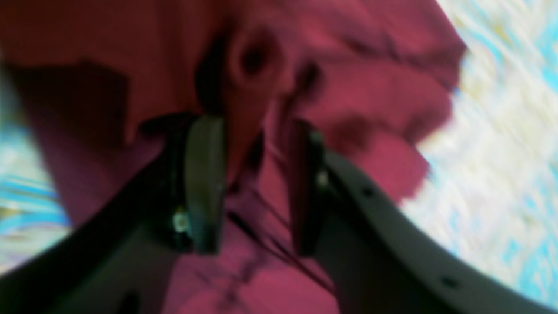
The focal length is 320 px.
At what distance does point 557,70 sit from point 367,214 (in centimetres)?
25.9

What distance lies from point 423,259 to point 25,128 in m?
0.143

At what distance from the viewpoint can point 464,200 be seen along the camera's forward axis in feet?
0.839

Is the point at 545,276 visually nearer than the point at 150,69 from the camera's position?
No

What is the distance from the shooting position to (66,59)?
117 mm

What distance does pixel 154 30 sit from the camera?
12.8 centimetres

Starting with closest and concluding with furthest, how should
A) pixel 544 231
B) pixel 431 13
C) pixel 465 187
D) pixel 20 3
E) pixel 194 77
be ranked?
pixel 20 3 → pixel 194 77 → pixel 431 13 → pixel 465 187 → pixel 544 231

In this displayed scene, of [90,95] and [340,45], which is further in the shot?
[340,45]

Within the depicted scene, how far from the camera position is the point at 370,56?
16.9cm

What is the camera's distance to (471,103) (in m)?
0.220

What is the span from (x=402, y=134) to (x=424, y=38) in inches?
2.04

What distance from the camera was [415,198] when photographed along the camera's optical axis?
230mm

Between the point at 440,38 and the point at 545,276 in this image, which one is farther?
the point at 545,276

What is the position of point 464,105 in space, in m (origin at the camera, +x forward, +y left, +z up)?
(0.217, -0.118, 0.033)

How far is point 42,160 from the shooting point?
0.126 m

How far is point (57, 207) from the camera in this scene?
134 millimetres

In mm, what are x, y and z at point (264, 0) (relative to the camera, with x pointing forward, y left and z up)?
(137, 7, 66)

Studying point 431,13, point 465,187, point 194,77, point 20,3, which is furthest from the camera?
point 465,187

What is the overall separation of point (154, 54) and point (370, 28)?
0.102 metres

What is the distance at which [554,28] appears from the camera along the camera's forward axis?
22.8 centimetres

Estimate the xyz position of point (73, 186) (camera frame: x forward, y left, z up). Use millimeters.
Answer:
(131, 88, -12)

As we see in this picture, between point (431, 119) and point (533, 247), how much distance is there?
231 mm
